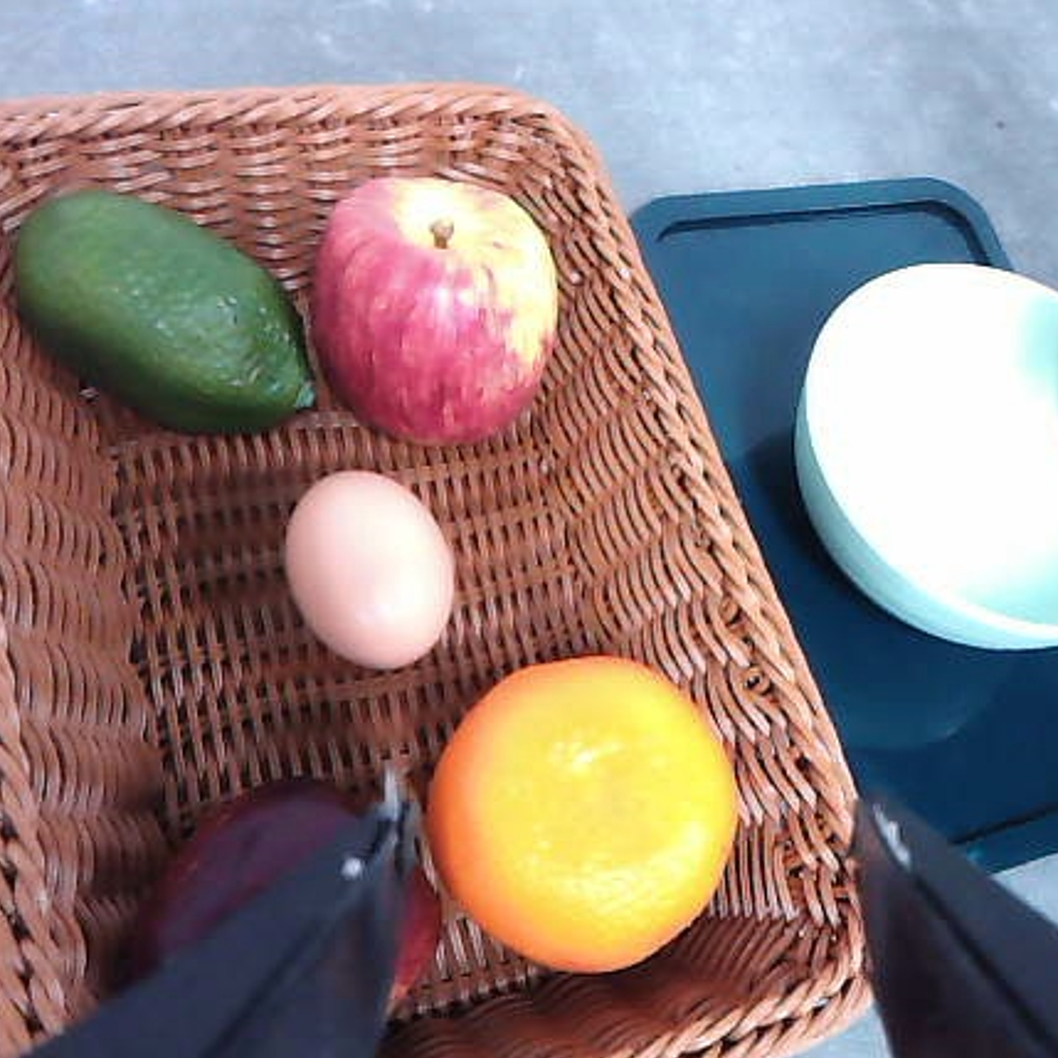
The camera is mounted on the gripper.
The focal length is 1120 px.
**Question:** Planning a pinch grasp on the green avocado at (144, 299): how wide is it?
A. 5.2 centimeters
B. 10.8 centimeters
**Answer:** A

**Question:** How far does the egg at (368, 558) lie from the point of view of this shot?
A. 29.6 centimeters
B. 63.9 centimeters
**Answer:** A

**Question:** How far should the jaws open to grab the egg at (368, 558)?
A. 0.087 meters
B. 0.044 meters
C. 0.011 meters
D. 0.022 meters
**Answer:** B

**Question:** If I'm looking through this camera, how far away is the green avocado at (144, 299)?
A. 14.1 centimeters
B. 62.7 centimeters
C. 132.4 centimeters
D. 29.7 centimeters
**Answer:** D

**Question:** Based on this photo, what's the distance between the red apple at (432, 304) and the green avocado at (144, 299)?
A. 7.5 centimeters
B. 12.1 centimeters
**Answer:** A

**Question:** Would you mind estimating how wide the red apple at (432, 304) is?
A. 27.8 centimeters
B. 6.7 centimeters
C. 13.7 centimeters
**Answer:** B

